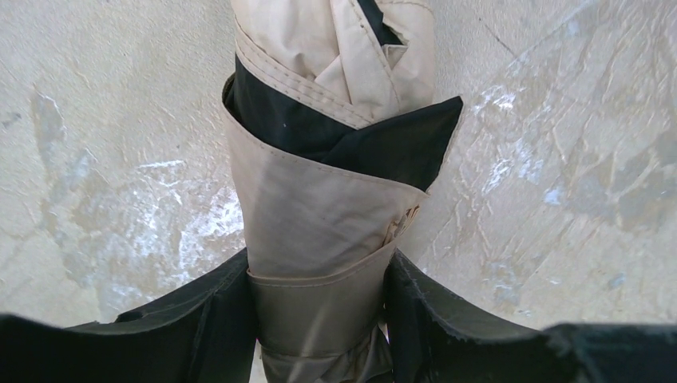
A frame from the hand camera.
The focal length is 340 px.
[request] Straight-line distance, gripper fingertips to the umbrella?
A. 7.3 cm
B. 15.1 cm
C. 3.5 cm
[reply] A
